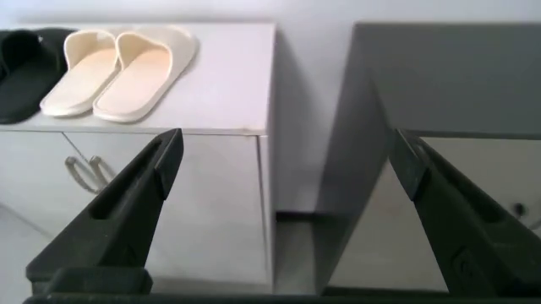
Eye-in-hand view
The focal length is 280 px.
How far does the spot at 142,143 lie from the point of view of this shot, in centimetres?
34.3

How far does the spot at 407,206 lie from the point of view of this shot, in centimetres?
40.5

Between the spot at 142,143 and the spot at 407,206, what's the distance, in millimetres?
378

